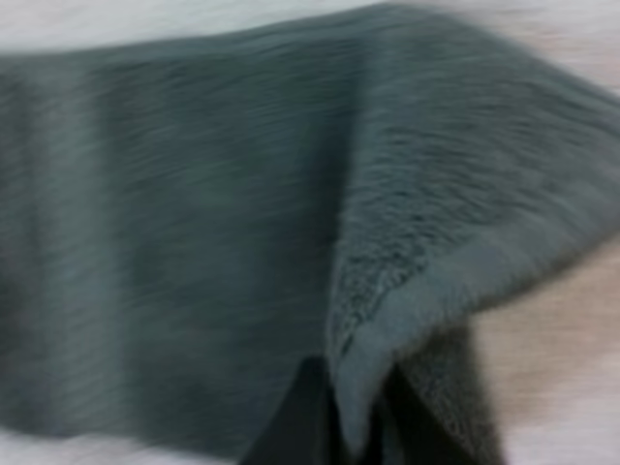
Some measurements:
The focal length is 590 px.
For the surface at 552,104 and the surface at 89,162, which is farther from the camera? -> The surface at 89,162.
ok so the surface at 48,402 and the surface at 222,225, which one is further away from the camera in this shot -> The surface at 48,402.
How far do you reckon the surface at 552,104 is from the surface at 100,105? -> 4.6 in.
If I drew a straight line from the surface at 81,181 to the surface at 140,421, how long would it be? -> 2.9 in.
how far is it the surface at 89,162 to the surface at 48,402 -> 3.0 in.
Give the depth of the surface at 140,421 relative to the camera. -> 7.0 in.
